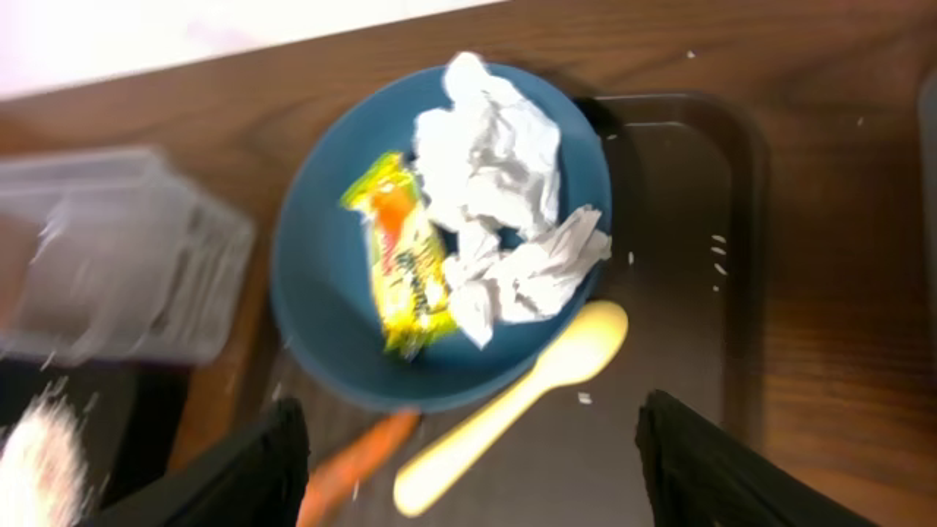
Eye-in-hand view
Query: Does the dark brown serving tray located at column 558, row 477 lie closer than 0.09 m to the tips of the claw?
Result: no
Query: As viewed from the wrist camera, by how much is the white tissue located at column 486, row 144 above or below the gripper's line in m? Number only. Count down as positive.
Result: -0.022
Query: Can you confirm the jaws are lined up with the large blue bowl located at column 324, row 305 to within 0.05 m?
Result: no
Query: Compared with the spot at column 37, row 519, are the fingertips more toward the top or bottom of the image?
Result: top
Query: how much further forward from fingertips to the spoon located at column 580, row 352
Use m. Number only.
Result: 0.134
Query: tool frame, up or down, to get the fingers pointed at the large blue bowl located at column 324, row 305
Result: down
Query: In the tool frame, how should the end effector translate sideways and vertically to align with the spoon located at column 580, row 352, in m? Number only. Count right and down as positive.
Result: [0.060, 0.075]
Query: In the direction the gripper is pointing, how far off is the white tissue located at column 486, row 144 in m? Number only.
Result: 0.188
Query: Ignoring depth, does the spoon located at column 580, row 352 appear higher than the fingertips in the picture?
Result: yes
